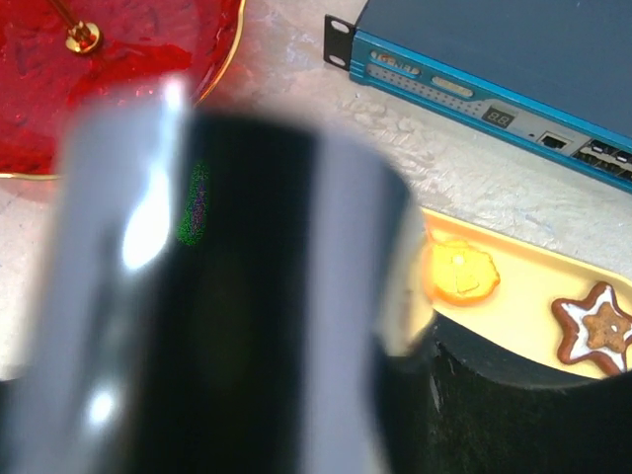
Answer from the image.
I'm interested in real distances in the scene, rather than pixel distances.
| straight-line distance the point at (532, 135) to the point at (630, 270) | 9.9 cm |
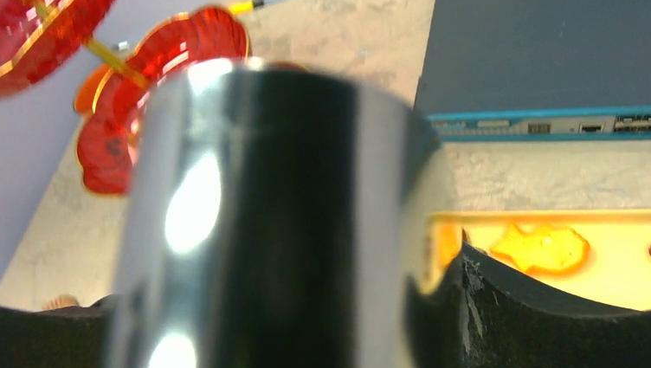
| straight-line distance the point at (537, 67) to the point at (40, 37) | 32.8 cm |
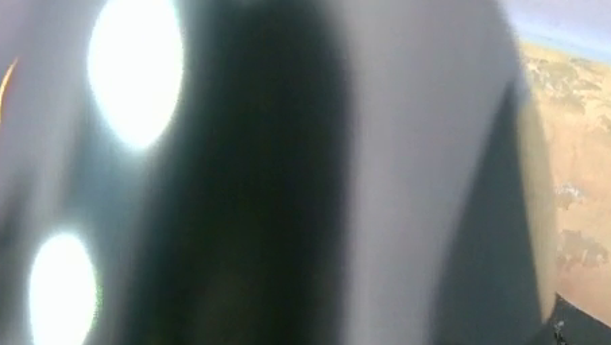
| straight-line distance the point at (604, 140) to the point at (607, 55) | 10.4 cm |
